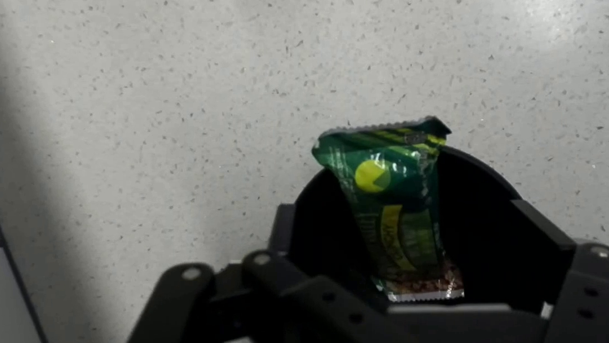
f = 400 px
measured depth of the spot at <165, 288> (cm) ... 10
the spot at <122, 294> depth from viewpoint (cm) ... 31
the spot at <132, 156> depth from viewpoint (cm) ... 29
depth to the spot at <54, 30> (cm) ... 29
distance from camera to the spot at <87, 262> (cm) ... 31
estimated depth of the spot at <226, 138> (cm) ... 27
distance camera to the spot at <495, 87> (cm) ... 22
